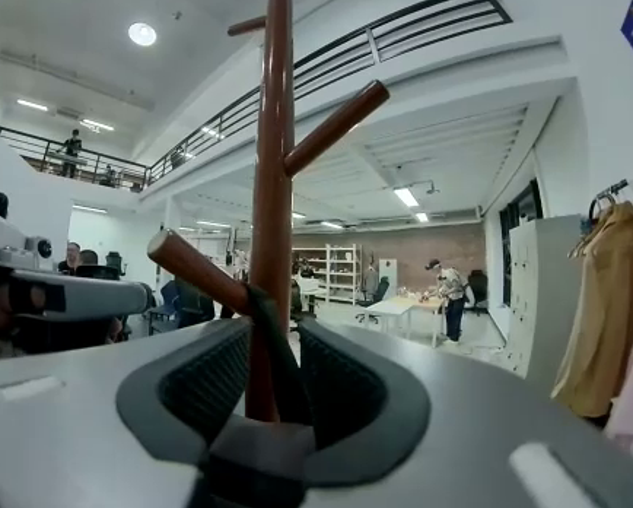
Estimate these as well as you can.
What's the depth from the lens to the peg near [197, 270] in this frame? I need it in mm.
About 113mm
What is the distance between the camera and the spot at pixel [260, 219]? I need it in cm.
About 15.7cm
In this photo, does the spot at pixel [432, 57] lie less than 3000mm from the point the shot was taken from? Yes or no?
Yes
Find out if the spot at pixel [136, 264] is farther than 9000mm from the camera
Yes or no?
No
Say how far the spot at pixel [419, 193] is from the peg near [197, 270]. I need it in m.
About 3.685m
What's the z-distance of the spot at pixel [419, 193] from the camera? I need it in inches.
About 128.6in
